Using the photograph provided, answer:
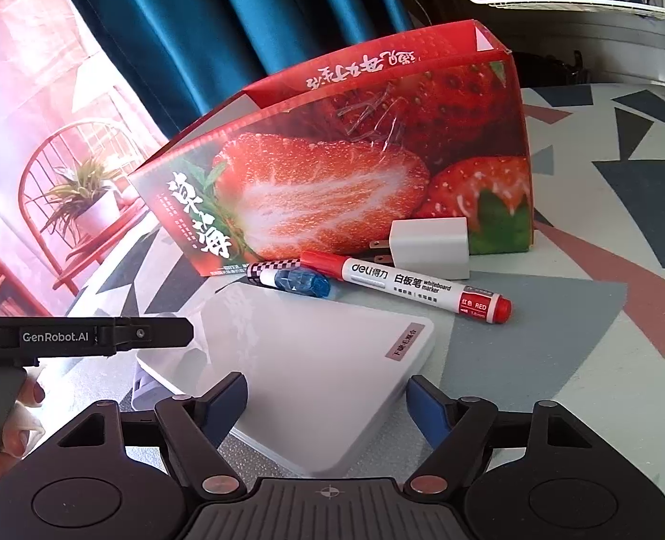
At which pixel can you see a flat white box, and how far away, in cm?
(314, 370), 15.5 cm

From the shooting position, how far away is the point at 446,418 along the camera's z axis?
0.091m

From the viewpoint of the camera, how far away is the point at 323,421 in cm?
13.0

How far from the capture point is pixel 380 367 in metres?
0.149

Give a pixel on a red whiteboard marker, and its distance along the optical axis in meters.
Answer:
(408,284), 0.199 meters

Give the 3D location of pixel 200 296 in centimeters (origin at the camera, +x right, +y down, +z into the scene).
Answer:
(-12.5, 2.4, 31.9)

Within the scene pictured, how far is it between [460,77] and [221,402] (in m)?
0.174

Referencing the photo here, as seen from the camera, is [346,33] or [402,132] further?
[346,33]

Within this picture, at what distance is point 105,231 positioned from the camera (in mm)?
875

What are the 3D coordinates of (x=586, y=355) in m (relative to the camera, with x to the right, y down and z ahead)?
(0.128, 0.040, 0.141)

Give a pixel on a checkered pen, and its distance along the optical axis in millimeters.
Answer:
(271, 267), 274 millimeters

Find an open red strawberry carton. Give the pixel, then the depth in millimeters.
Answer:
[342,180], 213 millimeters

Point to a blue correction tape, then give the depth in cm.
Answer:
[302, 283], 23.8 cm

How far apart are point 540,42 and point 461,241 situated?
92.4cm

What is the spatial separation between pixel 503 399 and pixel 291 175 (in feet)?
0.586

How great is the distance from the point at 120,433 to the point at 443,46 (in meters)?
0.400

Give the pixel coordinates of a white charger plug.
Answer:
[430,247]

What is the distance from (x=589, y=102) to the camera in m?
0.334

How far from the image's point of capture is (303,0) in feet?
1.425

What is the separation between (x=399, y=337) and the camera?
6.59 inches

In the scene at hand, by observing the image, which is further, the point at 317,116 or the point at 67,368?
the point at 67,368

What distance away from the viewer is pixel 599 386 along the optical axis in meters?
0.126
